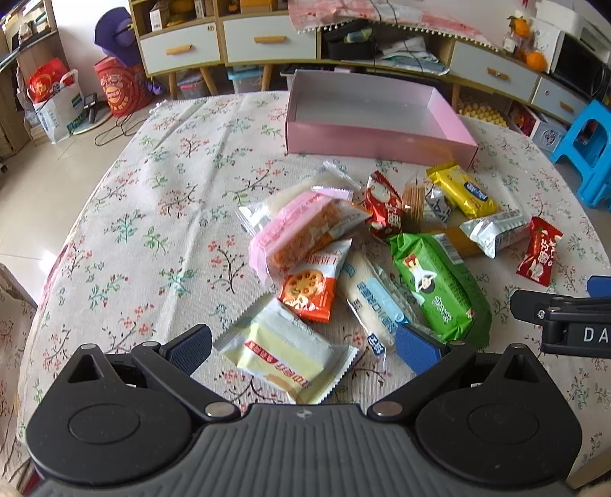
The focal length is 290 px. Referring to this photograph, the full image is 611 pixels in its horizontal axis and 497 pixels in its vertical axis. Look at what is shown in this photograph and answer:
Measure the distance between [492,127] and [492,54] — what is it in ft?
2.55

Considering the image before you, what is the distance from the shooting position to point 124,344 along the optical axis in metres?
0.21

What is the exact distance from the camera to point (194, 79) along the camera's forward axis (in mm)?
1033

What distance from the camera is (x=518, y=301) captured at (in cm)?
14.1

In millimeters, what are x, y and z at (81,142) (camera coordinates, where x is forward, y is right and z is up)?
(1073, -1177, 627)

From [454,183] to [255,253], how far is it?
23.7 cm

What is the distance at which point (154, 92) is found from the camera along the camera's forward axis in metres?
1.06

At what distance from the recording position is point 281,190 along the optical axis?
304 mm

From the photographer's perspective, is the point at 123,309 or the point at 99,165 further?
the point at 99,165

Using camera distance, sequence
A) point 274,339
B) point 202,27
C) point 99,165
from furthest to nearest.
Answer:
point 99,165
point 202,27
point 274,339

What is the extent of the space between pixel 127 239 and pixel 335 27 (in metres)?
1.05

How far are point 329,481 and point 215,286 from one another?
21.6cm

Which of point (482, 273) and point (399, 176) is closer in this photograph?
point (482, 273)

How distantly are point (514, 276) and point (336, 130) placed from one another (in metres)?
0.26

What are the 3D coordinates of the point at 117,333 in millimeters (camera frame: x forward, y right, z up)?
(211, -168, -66)

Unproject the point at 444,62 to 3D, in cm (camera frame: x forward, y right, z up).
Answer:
(86.9, 59.5, 83.0)

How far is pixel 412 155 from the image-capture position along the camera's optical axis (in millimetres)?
323

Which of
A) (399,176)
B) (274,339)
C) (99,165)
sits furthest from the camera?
(99,165)

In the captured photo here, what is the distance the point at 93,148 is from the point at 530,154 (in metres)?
1.61

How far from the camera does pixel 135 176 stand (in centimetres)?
32.9

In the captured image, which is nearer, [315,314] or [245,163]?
[315,314]

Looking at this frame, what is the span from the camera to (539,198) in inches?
12.47

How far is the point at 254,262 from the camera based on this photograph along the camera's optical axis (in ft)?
0.77
